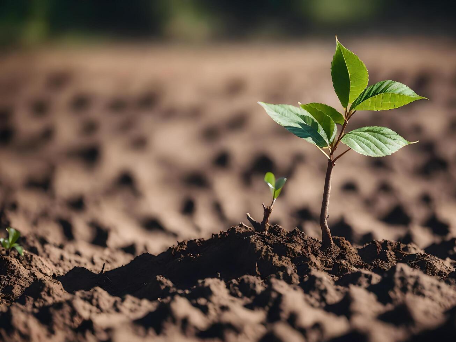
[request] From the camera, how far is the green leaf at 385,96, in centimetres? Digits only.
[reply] 42.7
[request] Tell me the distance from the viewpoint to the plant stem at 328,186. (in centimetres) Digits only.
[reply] 46.3
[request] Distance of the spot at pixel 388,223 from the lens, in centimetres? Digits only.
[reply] 61.4
